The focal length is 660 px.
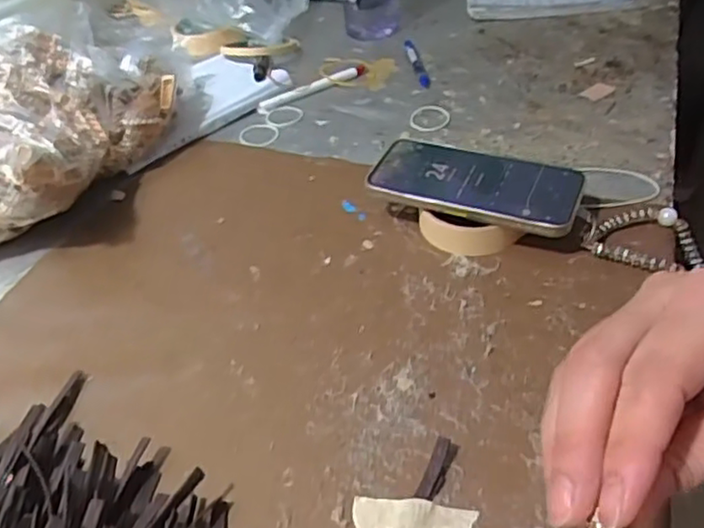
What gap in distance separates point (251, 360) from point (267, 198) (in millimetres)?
189

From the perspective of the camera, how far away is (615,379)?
8.24 inches

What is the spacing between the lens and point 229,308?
0.482 meters

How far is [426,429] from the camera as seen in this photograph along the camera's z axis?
1.264 feet

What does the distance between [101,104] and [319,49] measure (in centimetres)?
31.4

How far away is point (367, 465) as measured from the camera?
1.225ft

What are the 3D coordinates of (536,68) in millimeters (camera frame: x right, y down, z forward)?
(200, -213, 725)

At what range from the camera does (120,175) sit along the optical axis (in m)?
0.636

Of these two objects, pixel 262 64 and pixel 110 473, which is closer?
pixel 110 473

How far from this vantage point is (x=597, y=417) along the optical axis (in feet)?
0.678

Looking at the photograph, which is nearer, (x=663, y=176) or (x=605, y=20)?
(x=663, y=176)

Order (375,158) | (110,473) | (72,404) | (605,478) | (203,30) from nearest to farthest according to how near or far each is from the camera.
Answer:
(605,478) → (110,473) → (72,404) → (375,158) → (203,30)

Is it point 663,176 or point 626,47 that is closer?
point 663,176

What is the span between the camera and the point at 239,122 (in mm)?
693

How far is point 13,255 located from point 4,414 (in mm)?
184

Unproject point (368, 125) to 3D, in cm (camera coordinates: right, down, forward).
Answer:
(1.6, -13.9, 66.7)

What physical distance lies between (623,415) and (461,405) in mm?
197

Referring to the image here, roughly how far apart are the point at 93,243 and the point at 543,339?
373 mm

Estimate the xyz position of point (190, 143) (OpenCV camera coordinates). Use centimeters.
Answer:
(-16.4, -12.2, 66.9)

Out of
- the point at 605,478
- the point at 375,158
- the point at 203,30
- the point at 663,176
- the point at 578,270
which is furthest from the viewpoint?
the point at 203,30

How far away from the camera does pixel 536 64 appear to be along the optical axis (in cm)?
73.2

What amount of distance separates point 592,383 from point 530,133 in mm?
449

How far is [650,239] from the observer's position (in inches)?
19.46
